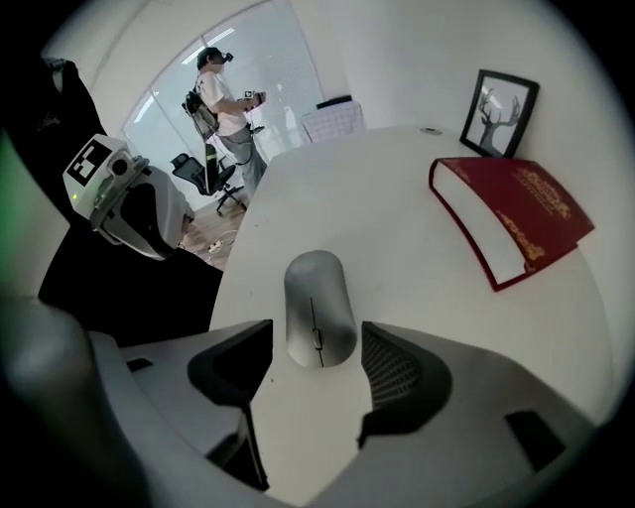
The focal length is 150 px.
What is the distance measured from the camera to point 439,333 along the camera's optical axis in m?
0.096

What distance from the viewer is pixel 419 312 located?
0.367ft

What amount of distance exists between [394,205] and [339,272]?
127 millimetres

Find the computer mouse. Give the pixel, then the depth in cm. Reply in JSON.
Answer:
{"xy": [317, 297], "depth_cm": 11.8}

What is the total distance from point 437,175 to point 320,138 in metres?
1.536

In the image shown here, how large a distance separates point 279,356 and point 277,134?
7.850 ft

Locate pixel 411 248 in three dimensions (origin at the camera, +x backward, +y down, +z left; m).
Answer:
(-0.148, -0.001, -0.099)

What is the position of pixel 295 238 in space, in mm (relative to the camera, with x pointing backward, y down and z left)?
(-205, -14, 34)

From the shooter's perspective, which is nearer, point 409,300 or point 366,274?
point 409,300

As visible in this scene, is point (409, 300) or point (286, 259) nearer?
point (409, 300)

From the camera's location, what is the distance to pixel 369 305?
0.129m

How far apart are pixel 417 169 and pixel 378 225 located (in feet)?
0.527

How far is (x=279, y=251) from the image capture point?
0.199 m

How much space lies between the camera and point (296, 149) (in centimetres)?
44.5

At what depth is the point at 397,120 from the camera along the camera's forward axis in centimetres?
65.7

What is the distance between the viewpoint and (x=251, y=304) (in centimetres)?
16.4

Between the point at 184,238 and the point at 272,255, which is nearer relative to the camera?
the point at 272,255

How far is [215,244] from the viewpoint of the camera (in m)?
1.739
